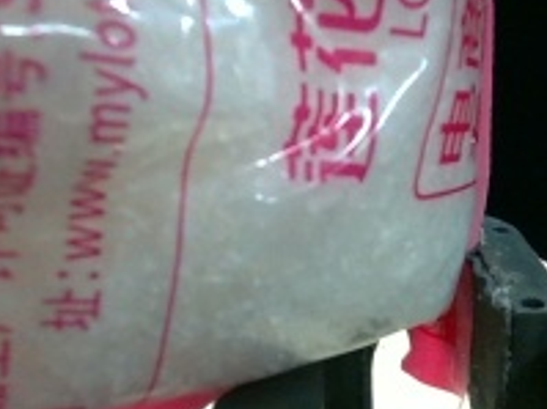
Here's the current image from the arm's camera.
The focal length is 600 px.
Let me check the distance from the point at 276,61 to the point at 518,380.
(A) 5.0 centimetres
(B) 9.2 centimetres
=> A
What's the depth to the point at 270,262?
(A) 4.1 centimetres
(B) 6.2 centimetres
(C) 9.3 centimetres
=> B
Tell me how far into the scene the point at 229,163 sits, measured from the camera.
(A) 5.8 centimetres
(B) 2.8 centimetres
=> A
What is the distance between the camera and the point at 276,61?
(A) 3.3 centimetres
(B) 5.8 centimetres
=> B
Estimate how far from the lens the point at 413,28 is.
(A) 10.6 centimetres
(B) 3.8 centimetres
(C) 6.3 centimetres
=> C
Could you estimate how far the point at 518,380 is from the camera?
(A) 13.1 centimetres
(B) 7.2 centimetres
(C) 4.0 centimetres
(D) 23.9 centimetres
=> B
